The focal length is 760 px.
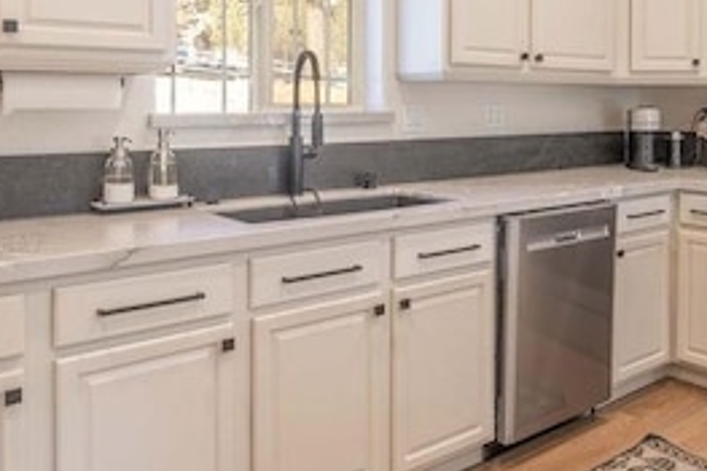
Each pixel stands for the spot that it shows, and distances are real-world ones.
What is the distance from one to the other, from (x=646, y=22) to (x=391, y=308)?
2.02 metres

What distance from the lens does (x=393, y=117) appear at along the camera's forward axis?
10.1 feet

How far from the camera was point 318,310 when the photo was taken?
7.32 feet

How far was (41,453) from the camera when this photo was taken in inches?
74.4

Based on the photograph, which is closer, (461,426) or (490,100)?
(461,426)

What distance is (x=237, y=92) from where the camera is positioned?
2.83 metres

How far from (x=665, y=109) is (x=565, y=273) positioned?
1.66 meters

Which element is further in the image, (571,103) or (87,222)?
(571,103)

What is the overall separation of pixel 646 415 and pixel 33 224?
2.32 m

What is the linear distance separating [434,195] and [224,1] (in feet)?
3.40

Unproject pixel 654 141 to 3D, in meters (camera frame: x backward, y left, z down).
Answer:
(-3.67, -1.55, -0.48)

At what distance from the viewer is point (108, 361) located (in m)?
1.93

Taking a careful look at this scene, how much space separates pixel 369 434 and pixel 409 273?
0.48 m

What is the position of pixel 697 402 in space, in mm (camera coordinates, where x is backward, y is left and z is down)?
(-3138, -1455, 695)

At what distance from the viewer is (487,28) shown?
295 centimetres

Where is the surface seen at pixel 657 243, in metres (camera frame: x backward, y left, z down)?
(-3.10, -1.29, 0.04)

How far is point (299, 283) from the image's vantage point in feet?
7.19

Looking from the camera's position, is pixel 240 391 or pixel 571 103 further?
pixel 571 103

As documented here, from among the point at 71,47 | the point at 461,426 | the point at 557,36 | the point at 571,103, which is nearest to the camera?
the point at 71,47

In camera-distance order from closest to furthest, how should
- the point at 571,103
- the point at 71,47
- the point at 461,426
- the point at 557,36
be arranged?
1. the point at 71,47
2. the point at 461,426
3. the point at 557,36
4. the point at 571,103

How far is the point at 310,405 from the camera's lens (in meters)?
2.26

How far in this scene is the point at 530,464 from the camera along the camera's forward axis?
2.74 meters

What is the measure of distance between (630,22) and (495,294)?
164 centimetres
